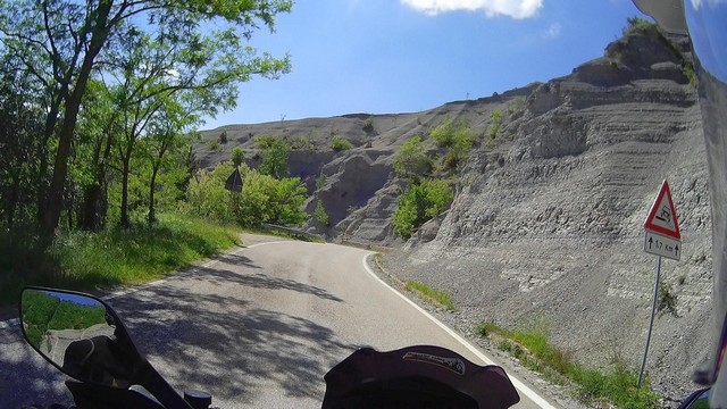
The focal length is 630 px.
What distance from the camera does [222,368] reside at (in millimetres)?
6938

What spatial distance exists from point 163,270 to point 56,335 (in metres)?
13.3

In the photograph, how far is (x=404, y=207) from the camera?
62594mm

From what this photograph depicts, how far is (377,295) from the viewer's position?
695 inches

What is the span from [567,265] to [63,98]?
1495 centimetres

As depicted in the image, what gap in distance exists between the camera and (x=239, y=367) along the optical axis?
23.4ft

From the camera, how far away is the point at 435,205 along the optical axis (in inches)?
2270

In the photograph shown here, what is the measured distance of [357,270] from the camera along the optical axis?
26969 mm

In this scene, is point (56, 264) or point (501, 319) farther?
point (501, 319)

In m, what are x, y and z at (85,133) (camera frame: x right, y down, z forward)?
(-10.19, -2.61, 23.06)

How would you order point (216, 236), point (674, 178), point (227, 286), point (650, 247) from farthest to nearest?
1. point (216, 236)
2. point (674, 178)
3. point (227, 286)
4. point (650, 247)

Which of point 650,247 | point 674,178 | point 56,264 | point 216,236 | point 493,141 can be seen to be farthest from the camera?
point 493,141

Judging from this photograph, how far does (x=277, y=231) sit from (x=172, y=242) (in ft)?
130

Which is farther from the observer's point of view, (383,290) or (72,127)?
(383,290)

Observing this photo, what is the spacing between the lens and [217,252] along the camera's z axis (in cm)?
2442

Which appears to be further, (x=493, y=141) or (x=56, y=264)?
(x=493, y=141)

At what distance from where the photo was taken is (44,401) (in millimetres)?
5055

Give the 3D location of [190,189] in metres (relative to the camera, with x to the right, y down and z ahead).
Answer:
(-15.82, -1.40, 57.38)

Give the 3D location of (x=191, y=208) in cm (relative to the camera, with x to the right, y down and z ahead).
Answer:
(-1417, 33, 5175)

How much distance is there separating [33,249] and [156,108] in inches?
601

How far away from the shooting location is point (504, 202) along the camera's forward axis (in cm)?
2827

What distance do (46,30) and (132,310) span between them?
10493 mm

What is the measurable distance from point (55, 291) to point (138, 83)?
22.3m
